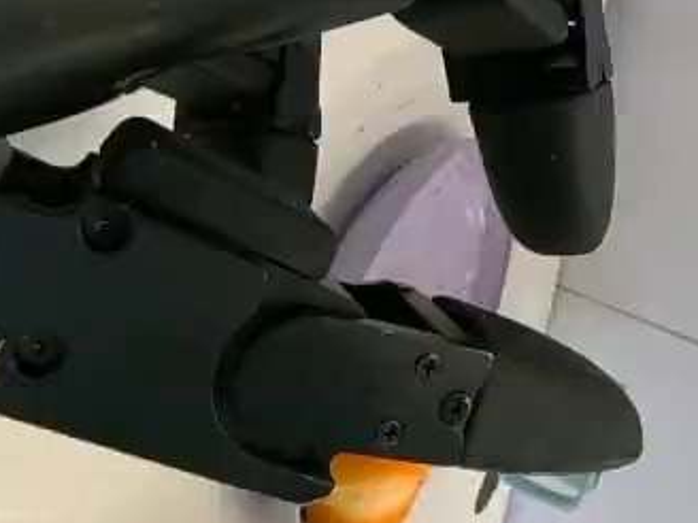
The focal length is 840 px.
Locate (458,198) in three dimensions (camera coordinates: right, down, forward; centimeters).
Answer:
(5.4, -3.1, 40.6)

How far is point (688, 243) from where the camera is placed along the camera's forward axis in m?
0.624

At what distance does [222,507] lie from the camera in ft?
1.100

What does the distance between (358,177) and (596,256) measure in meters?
0.399

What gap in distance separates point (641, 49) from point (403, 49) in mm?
318

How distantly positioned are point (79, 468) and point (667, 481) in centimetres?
62.0

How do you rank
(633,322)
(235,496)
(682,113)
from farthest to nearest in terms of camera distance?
(633,322)
(682,113)
(235,496)

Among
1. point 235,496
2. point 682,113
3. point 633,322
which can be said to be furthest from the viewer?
point 633,322

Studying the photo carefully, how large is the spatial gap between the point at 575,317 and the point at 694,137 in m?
0.206

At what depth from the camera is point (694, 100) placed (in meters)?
0.573

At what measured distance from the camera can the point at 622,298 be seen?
0.686m

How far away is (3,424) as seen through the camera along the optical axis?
218mm

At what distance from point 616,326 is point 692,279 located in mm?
88

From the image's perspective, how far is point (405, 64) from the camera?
346mm

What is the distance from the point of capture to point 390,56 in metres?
0.331

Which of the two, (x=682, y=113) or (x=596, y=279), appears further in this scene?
(x=596, y=279)

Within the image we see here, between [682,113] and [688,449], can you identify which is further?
[688,449]

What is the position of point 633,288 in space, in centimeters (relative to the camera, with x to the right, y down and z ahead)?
(23.4, 2.3, 67.3)

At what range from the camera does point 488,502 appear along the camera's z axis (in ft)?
2.623

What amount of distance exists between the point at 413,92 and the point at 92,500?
20.1 centimetres

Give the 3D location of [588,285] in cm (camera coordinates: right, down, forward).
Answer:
(20.4, 2.1, 70.1)

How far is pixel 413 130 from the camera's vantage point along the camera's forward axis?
37.5cm
